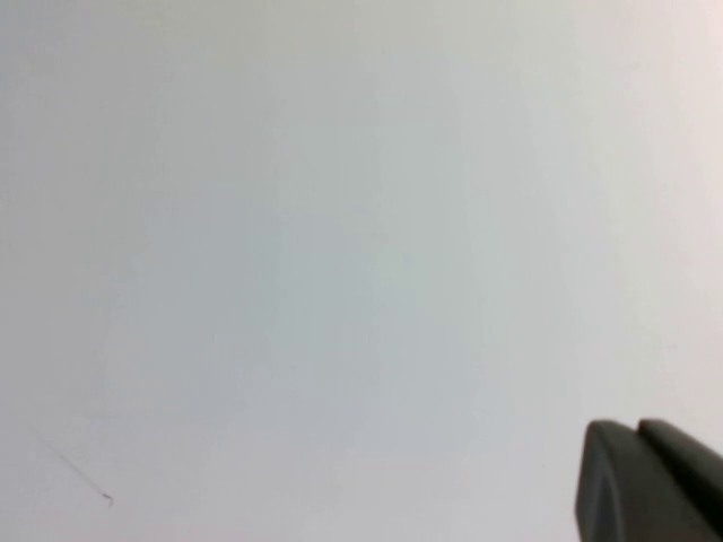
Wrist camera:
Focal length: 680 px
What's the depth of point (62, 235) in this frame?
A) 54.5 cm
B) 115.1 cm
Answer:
A
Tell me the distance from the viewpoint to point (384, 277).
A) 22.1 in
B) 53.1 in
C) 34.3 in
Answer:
A
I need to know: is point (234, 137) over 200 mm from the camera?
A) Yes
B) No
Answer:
A
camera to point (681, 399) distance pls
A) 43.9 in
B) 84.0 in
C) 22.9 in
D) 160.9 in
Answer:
C
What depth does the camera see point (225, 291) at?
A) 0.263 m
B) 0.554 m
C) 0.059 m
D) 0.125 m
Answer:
B
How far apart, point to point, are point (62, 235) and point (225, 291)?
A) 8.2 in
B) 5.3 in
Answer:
B
